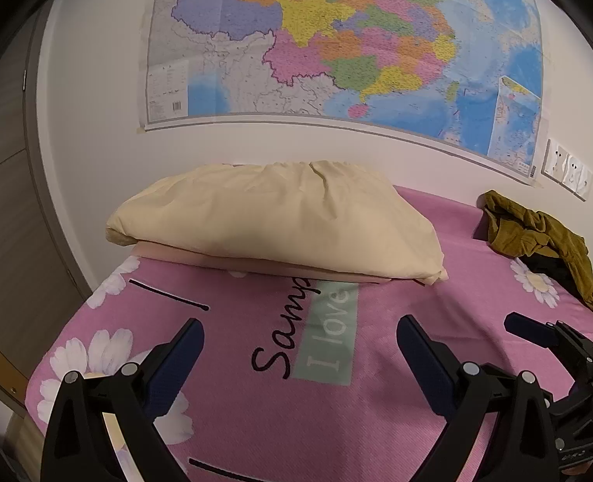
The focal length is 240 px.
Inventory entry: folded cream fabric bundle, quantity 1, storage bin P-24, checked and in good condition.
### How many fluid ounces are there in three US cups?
Three US cups equal 24 US fluid ounces.

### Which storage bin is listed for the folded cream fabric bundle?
Bin P-24.

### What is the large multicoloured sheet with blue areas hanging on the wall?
It is a map.

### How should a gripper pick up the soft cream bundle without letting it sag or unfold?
Grip a thick fold near its middle and lift slowly, supporting it from below if possible.

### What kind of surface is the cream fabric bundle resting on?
It is resting on a pink cloth printed with white flowers and some lettering.

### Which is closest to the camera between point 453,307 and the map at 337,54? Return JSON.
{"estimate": "point 453,307"}

